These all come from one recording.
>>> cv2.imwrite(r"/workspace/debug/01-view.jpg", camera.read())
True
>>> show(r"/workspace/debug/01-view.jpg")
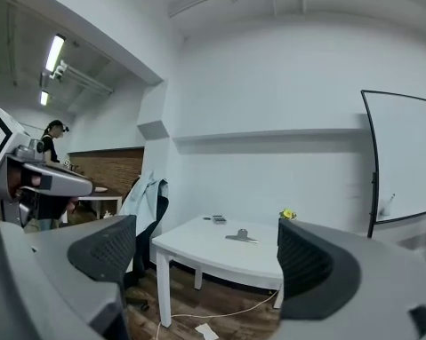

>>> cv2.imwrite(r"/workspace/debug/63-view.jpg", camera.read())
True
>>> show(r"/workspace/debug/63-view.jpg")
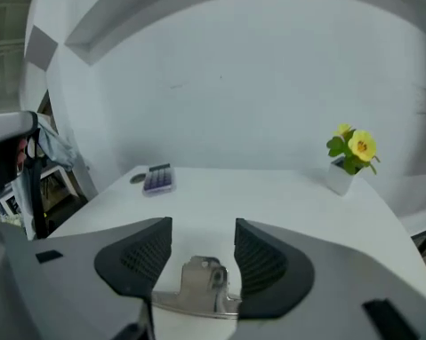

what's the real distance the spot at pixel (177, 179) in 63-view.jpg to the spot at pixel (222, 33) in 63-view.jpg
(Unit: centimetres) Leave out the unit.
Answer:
50
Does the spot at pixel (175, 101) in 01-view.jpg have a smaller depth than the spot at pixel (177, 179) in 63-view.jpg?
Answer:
No.
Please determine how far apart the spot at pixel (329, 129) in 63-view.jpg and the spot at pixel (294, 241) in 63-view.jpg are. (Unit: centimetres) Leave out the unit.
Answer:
49
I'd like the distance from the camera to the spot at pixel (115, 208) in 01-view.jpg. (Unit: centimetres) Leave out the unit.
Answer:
190
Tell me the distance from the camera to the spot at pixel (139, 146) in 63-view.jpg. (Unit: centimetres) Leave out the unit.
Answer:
64
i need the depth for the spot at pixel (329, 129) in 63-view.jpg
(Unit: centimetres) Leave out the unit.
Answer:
36
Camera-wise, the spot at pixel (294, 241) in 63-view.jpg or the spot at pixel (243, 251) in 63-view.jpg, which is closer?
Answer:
spot at pixel (294, 241) in 63-view.jpg
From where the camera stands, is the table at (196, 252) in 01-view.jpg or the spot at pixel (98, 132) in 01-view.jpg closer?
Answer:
table at (196, 252) in 01-view.jpg
